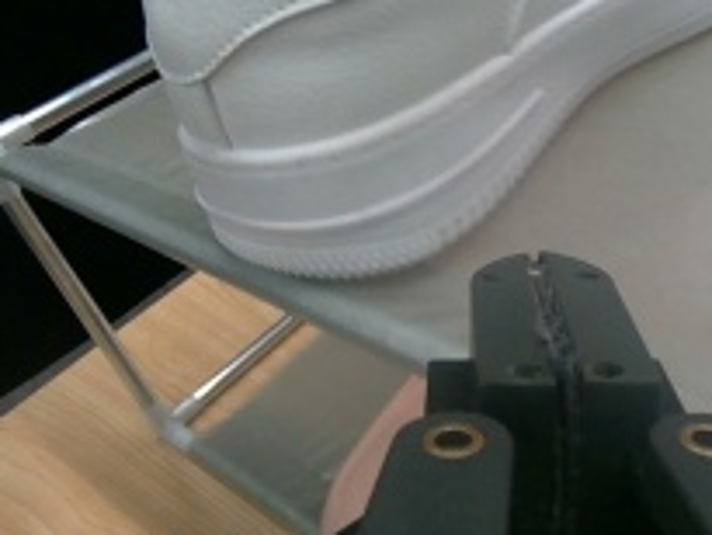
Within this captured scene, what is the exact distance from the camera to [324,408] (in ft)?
1.387

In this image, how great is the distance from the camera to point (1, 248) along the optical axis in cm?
112.3

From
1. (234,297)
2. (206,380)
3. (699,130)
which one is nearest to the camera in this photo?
(699,130)

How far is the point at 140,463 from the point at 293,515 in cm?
11.1

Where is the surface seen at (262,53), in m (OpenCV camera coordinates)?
(-0.019, -0.045, 0.163)

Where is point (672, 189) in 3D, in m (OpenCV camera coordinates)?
(0.086, -0.021, 0.196)

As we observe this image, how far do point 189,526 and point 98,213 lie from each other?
0.196 m

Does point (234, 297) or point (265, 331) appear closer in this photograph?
point (265, 331)

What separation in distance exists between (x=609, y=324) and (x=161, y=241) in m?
0.173

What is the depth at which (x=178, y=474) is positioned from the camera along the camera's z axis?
1.380 feet

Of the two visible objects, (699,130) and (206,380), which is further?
(206,380)

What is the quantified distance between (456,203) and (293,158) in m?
0.043

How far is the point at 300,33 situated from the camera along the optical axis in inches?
6.32

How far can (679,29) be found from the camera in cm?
24.3

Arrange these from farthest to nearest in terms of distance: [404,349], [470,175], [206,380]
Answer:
[206,380]
[470,175]
[404,349]

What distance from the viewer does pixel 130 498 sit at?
41.9cm

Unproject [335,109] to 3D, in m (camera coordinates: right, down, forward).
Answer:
(-0.004, -0.034, 0.167)

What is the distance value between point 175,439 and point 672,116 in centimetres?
31.9

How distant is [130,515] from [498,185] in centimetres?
30.0

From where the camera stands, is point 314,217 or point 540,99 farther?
point 540,99

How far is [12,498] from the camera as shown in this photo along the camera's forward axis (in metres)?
0.447

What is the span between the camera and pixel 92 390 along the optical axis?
1.635ft

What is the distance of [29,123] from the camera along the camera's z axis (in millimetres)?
345
